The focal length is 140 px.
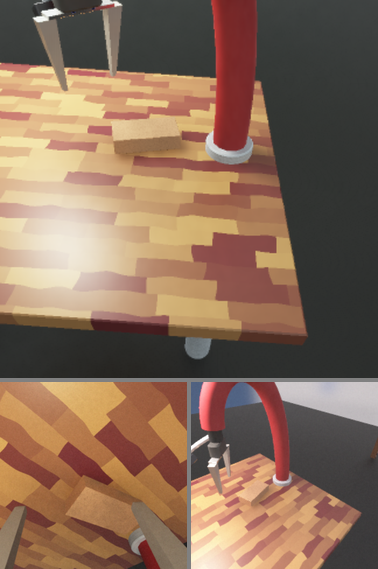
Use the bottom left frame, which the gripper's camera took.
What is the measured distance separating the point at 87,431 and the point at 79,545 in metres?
0.261

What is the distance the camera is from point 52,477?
8.60 inches

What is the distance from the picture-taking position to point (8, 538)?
0.276 ft

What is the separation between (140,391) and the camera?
0.177 metres

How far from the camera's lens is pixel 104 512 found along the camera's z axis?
0.235m

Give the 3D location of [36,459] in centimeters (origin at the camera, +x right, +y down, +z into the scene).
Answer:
(-8.3, -2.4, 19.7)

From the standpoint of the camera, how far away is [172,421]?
0.205 m

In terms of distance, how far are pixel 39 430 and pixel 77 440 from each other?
5.0 centimetres

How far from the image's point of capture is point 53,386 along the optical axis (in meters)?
0.154

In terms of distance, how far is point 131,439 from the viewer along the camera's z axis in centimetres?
20.8

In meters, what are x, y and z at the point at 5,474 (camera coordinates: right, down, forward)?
(-0.135, -0.002, 0.200)

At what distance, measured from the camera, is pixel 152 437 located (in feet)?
0.698

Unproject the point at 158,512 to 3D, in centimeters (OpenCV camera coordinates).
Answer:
(12.0, 7.1, 30.4)

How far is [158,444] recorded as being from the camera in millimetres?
221
